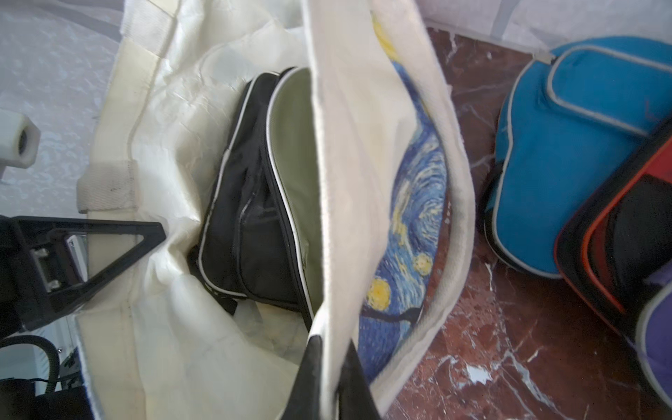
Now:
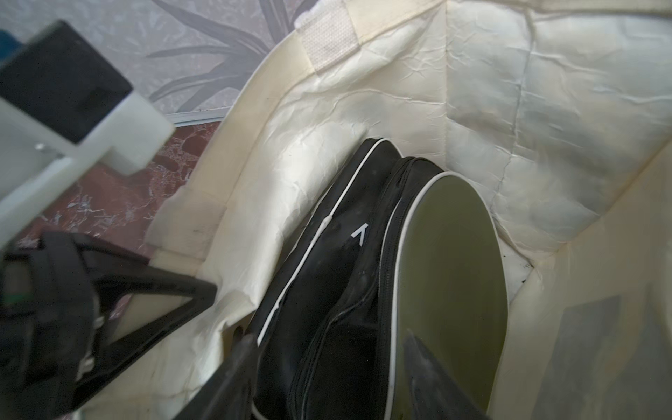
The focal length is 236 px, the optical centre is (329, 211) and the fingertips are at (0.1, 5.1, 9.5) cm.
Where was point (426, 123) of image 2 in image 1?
[278, 44]
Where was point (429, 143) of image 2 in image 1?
[296, 57]
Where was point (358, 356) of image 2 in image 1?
[270, 232]
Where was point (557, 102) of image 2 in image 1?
out of view
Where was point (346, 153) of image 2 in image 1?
[233, 105]
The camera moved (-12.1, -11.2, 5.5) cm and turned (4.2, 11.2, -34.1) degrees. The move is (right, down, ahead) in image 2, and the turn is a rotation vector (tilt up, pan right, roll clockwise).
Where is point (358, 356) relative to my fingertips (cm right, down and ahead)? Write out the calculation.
In image 1: (270, 232)
Lens distortion: small
With the camera's turn undone = (270, 232) rotated by (-4.2, -11.2, 34.1) degrees = (213, 197)
Disparity in y = 197 − 356 = -159 px
Pixels from centre = 197 − 211 = -14 px
Depth = (focal length × move down − pixels from centre × move ahead) / disparity = (236 × (-11.2) − (-14) × 5.5) / (-159) = (-2643.2 − (-77)) / (-159) = -2566.2 / (-159) = 16.1 cm
Right of the camera ≈ 2.0 cm
Down from the camera ≈ 9.3 cm
Offset = (right, down, depth) − fingertips = (2.0, 9.3, 16.1) − (0.1, 5.1, 9.5) = (1.9, 4.2, 6.6) cm
If I closed now, would that point be between the fingertips? no
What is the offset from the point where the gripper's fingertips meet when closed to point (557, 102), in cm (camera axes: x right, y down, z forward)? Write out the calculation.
In image 1: out of view, so can't triangulate
Estimated depth ≈ 14.0 cm
Right of the camera ≈ 13.6 cm
Down from the camera ≈ -6.0 cm
Offset = (right, down, depth) − fingertips = (13.6, -6.0, 14.0) − (0.1, 5.1, 9.5) = (13.5, -11.1, 4.5) cm
If I closed now, would that point be between the fingertips? no
